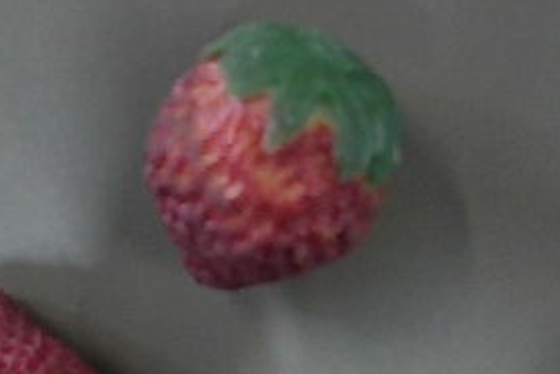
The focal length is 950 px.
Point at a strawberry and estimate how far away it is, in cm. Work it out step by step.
Location: (273, 140)
Edges: (155, 199), (391, 97)
Apparent span = √((391 - 155)² + (199 - 97)²) = 257 px
Physical span ≈ 3.2 cm
Depth = focal length · physical span / apparent span = 950 · 3.2 / 257 = 11.8 cm
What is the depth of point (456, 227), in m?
0.14
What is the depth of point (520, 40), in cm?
13.0
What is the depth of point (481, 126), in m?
0.14
